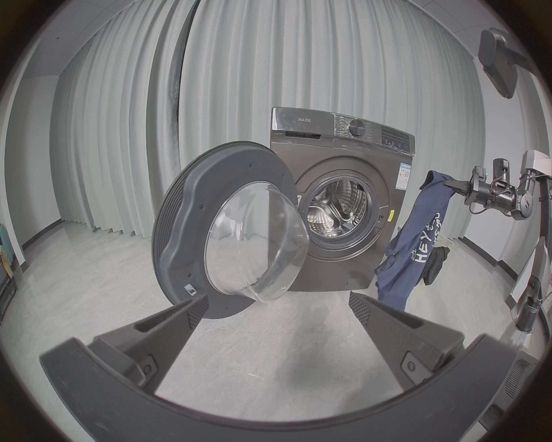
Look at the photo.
How far away does the open door seen at (230, 230) sit from the point where this was shot?
=> About 0.266 m.
In this image, which is closer: the spot at pixel (245, 224) or the spot at pixel (200, 158)?
=> The spot at pixel (200, 158).
Compared to the spot at pixel (223, 249), how much farther from the lens is the spot at pixel (398, 162)?
=> About 0.203 m.
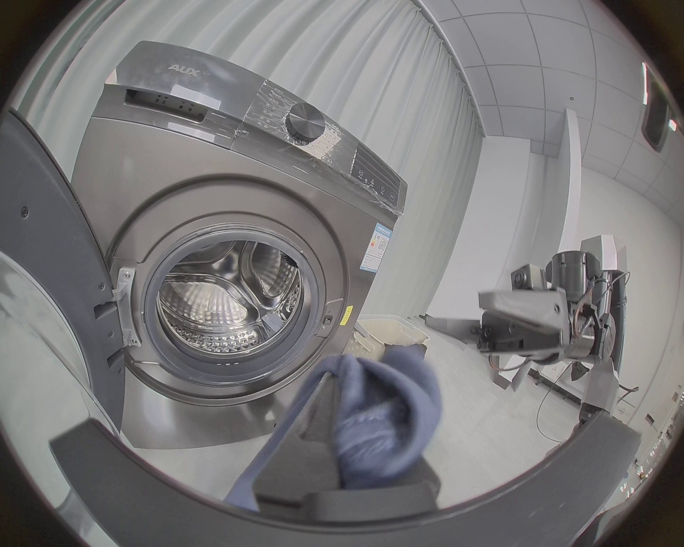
How far away does the spot at pixel (218, 386) sit from the point where this was shot?
=> About 0.299 m.
In this image, which is closer: the spot at pixel (369, 104) or the spot at pixel (226, 153)?
=> The spot at pixel (226, 153).
Compared to the spot at pixel (264, 196), how much farther from the lens is the spot at pixel (217, 385)?
=> About 0.043 m.
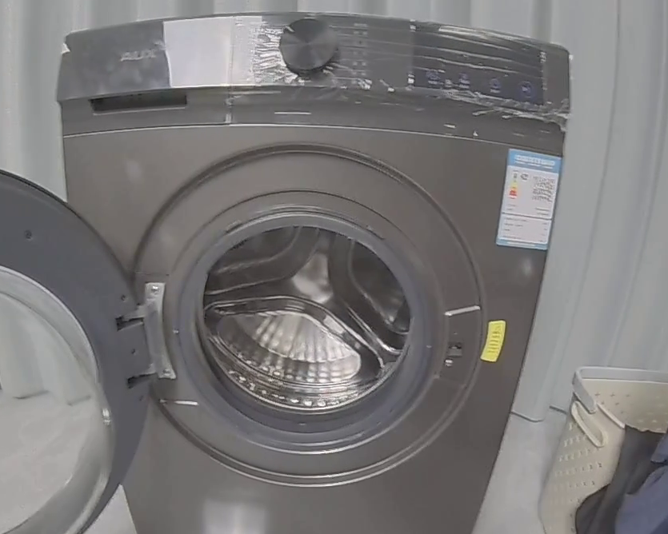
How far away does the dark garment seen at (605, 516) sit from the point where this was shot?
=> About 0.490 m.
In this image, which is closer: the spot at pixel (567, 512) or the spot at pixel (506, 352)?
=> The spot at pixel (506, 352).
